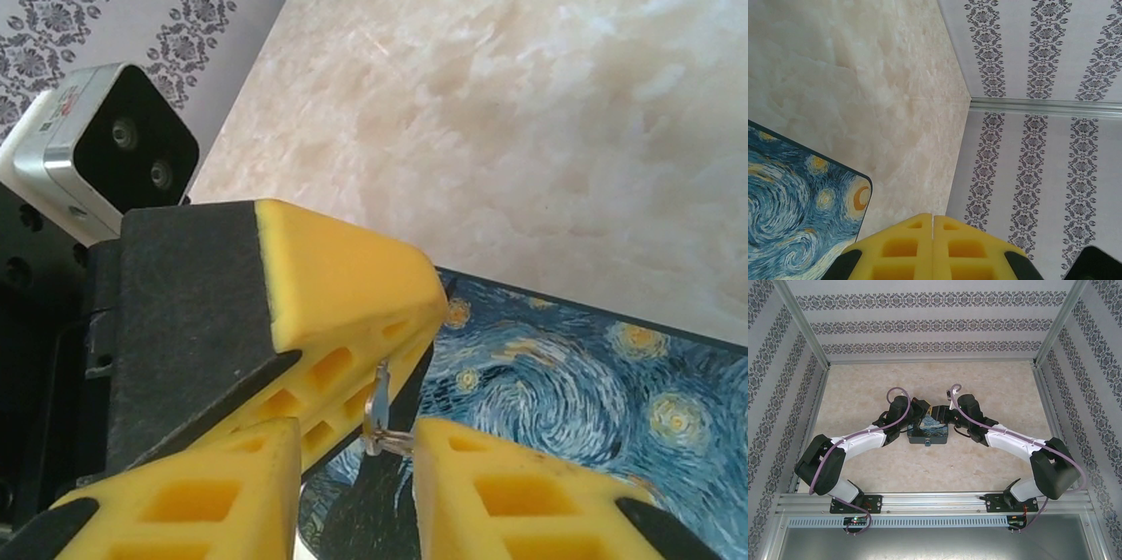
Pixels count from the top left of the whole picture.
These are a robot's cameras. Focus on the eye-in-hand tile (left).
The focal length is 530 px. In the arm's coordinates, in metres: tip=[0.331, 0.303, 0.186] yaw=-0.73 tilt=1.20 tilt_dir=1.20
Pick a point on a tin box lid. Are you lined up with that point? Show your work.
Tin box lid: pixel (622, 386)
Where the gripper would land if lowered vertically: (660, 530)
Error right in the picture: about 0.021 m (measured in the arm's xy plane; from this camera angle, the point appears left of the landing spot)
Error up in the picture: about 0.031 m
Picture right, in the arm's axes = (cos(yaw), sin(yaw)) = (cos(-0.73), sin(-0.73)) = (0.745, -0.667)
Picture up, in the arm's axes = (-sin(yaw), cos(yaw)) = (0.667, 0.745)
Move = error right * picture right + error up * picture up = 0.021 * (0.745, -0.667) + 0.031 * (0.667, 0.745) = (0.036, 0.009) m
Target = tip + move = (0.331, 0.303) + (0.036, 0.009) = (0.367, 0.312) m
Length of the move = sqrt(0.036^2 + 0.009^2) = 0.037 m
Lined up (within 0.02 m)? 0.037 >= 0.02, so no
